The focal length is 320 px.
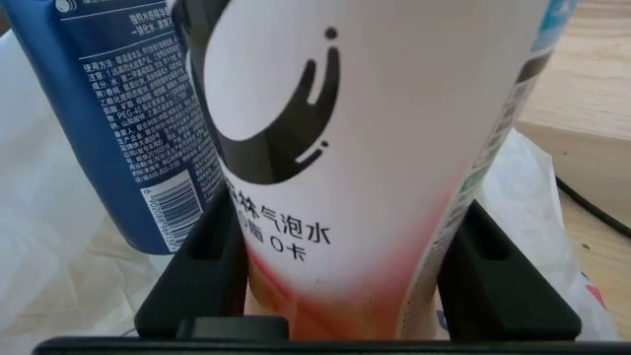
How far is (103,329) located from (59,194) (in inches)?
2.54

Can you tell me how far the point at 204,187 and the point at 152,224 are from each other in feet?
0.089

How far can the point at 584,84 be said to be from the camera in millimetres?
278

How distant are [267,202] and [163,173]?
8.9 centimetres

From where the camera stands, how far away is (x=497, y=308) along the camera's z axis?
0.226 ft

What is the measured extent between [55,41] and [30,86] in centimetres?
5.4

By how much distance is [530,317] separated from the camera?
67mm

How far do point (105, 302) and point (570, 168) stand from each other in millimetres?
308

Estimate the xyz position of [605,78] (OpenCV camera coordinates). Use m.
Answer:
(0.243, -0.083, 0.270)

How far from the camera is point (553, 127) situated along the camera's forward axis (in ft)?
0.933

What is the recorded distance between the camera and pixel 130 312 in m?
0.148

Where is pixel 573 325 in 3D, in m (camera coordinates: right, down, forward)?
(0.051, 0.029, 0.064)

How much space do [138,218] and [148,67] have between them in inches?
2.50

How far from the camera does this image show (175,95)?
12.8 cm

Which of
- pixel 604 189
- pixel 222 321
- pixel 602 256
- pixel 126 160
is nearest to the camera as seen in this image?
pixel 222 321

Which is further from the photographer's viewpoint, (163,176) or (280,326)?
(163,176)

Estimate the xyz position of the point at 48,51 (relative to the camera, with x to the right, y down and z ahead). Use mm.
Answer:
(-83, -40, 101)

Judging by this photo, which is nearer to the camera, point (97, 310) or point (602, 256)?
point (97, 310)

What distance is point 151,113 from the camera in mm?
123

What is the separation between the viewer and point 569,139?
26.9 cm

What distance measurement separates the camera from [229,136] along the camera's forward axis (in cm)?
6.0

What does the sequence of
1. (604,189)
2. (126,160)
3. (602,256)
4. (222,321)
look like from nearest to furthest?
1. (222,321)
2. (126,160)
3. (602,256)
4. (604,189)
